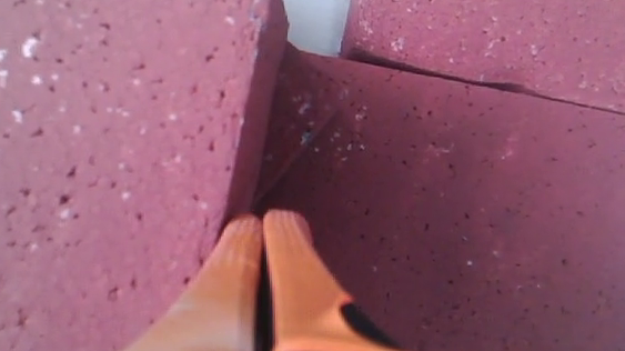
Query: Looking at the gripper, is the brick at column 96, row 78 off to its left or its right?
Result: Left
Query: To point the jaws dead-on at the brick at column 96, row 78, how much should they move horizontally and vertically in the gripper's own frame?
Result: 39 mm to the left; 34 mm up
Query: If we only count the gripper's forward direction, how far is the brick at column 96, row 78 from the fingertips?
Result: ~20 mm
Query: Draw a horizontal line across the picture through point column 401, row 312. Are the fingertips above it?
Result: Yes
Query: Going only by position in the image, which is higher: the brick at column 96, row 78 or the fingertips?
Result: The brick at column 96, row 78
